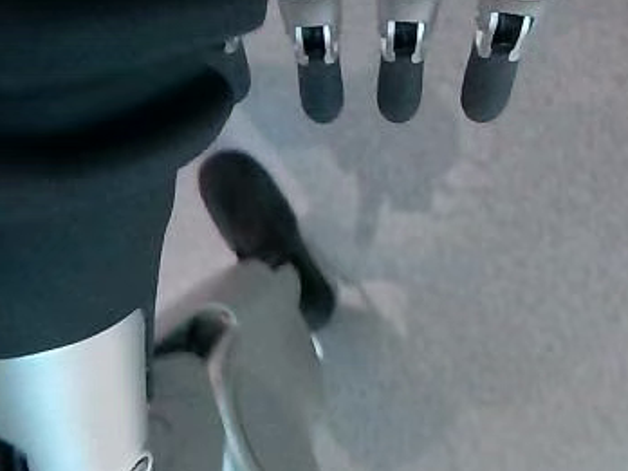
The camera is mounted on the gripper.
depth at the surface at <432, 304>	55 centimeters.
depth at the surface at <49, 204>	7 centimeters.
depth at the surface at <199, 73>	8 centimeters.
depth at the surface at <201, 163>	60 centimeters.
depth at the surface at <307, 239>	57 centimeters.
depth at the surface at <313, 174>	56 centimeters.
